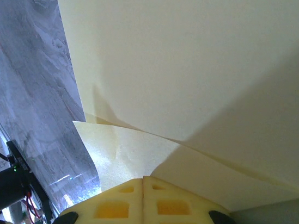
The paper near <184, 59> has a depth from the camera of 60 mm.
Point <81, 123> and point <17, 109> differ in depth, and the closer of them is point <81, 123>.
From the viewpoint of this photo, point <41, 196> is 321 mm away.
